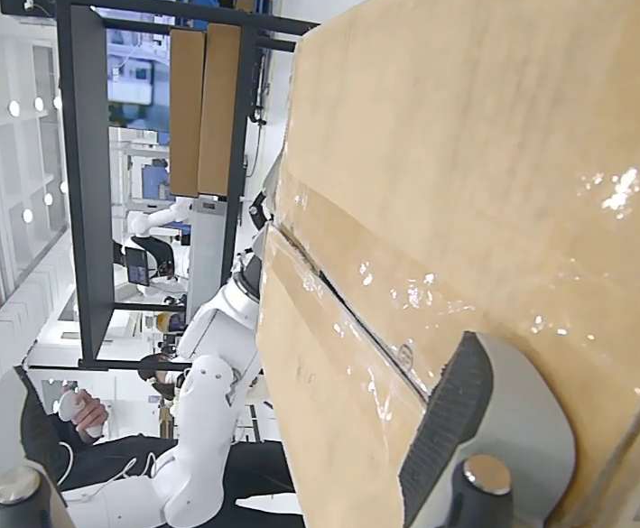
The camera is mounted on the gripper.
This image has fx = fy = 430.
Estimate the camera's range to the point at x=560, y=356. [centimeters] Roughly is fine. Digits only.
9
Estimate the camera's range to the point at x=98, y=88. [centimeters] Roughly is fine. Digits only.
95
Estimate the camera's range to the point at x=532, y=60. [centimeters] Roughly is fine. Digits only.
10
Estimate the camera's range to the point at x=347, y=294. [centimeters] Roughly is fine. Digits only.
20
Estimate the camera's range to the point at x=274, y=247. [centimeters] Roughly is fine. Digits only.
33
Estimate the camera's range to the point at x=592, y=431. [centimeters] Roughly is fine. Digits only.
8
